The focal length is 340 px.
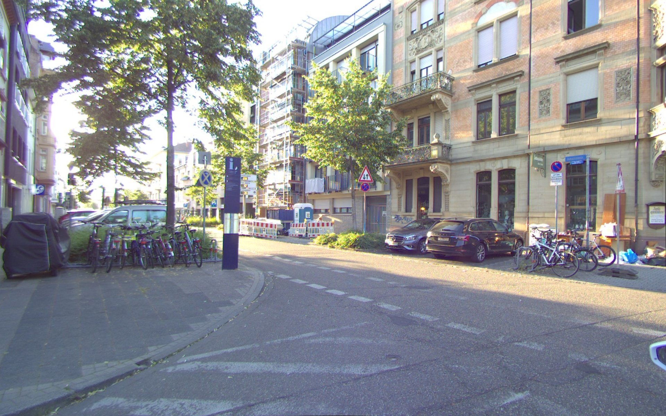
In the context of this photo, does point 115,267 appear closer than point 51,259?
No

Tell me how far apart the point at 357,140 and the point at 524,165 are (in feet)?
26.7

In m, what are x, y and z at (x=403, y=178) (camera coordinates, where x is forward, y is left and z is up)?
(22.35, -4.43, 2.02)

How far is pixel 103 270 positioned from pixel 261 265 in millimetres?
3715

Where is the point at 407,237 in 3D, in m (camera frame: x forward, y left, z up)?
(13.71, -2.87, -1.04)

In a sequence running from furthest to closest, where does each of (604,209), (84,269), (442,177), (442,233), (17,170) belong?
(17,170) → (442,177) → (604,209) → (442,233) → (84,269)

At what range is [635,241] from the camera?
508 inches

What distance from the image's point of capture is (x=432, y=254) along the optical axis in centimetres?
1275

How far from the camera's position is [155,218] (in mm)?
15244

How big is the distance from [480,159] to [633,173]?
6367 millimetres

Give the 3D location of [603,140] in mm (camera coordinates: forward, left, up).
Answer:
(13746, -10775, 2697)

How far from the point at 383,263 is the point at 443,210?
10560mm

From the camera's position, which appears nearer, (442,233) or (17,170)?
(442,233)

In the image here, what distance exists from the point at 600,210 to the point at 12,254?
1826cm

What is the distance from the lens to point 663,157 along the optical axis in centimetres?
1293

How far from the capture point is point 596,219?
45.7 feet

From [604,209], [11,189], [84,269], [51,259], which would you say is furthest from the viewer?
[11,189]

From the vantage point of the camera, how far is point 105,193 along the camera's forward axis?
34.0 metres

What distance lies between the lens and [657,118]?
12.3 m

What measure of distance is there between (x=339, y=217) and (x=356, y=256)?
15.1 m

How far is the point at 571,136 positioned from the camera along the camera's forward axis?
578 inches

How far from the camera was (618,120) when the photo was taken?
1344 centimetres

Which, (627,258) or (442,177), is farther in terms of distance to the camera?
(442,177)
